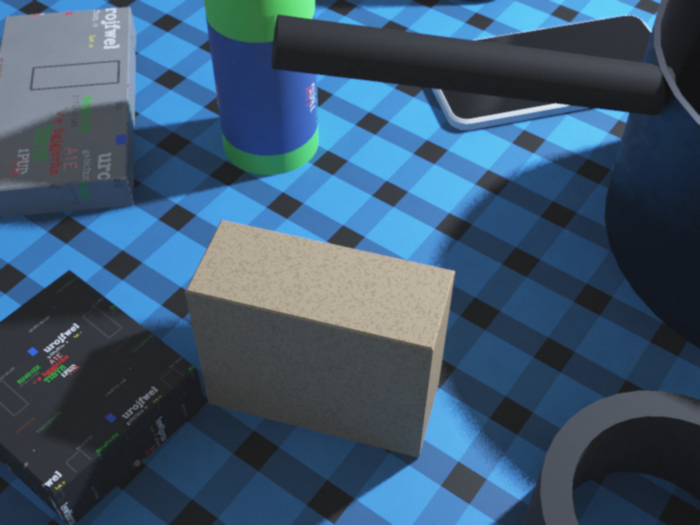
Give me the depth of the point at (156,252). Report lengths in cm. Number only. -> 48.3
Please determine how far apart the box at (320,334) and the point at (632,183) are. Report lengths in cm. Number only. -> 18.5
Estimate the distance from the camera to the box at (320,334). Report lengths in cm. Number only. -> 35.6
Determine whether the point at (279,404) or the point at (613,136) is closer to the camera. -> point at (279,404)
What is the true 3D distance from the point at (225,92) to the point at (156,252)? Report lengths in cm. Number only. -> 9.1
Please report the distance between the lens and the point at (436,300). Report lengths in cm. Number only. -> 35.7
